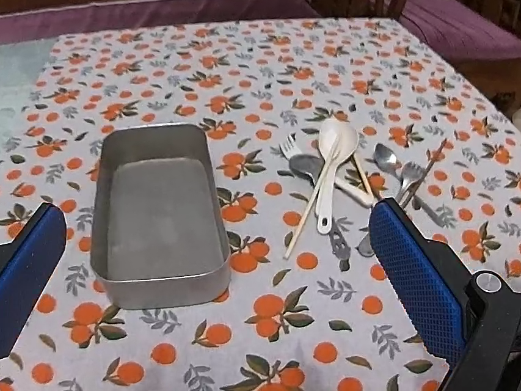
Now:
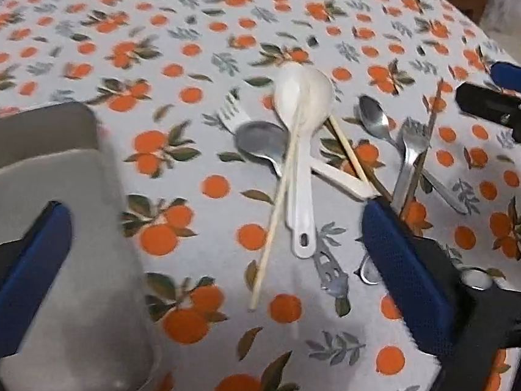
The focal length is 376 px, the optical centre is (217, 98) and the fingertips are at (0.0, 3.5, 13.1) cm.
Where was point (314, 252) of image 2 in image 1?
[329, 231]
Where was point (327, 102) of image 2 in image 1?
[353, 146]
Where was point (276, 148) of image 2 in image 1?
[315, 170]
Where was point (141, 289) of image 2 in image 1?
[219, 238]
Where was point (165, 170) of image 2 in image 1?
[242, 176]
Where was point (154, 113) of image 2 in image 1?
[238, 143]
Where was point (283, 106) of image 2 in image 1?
[323, 146]
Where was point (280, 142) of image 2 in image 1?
[318, 167]
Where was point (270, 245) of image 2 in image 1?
[302, 224]
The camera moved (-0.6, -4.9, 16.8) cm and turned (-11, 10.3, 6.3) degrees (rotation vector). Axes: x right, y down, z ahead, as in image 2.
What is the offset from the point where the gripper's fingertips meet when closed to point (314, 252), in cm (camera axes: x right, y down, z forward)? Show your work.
In image 1: (329, 231)
Lens distortion: significant, but it mostly cancels in the depth
Corrected for the turn = (329, 231) rotated by (11, -10.3, -6.3) degrees = (264, 142)
Shift in y = 142 - 252 = -110 px
Pixels from centre = 142 - 98 = 44 px
Depth = (focal length · move down - pixels from centre · move ahead) / shift = (376 · (-4.9) - 44 · 16.8) / (-110) = (-1842.4 - 739.2) / (-110) = -2581.6 / (-110) = 23.5 cm
Right of the camera ≈ 6.6 cm
Down from the camera ≈ 10.5 cm
Offset = (right, down, depth) - fingertips = (6.6, 10.5, 23.5) - (0.0, 3.5, 13.1) = (6.6, 7.0, 10.4) cm
Between the fingers? no
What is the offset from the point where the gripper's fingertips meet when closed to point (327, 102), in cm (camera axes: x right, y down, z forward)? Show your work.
In image 1: (353, 146)
Lens distortion: too large to triangulate
Depth ≈ 31.9 cm
Right of the camera ≈ 9.6 cm
Down from the camera ≈ 0.4 cm
Offset = (right, down, depth) - fingertips = (9.6, 0.4, 31.9) - (0.0, 3.5, 13.1) = (9.6, -3.1, 18.8) cm
Between the fingers? no
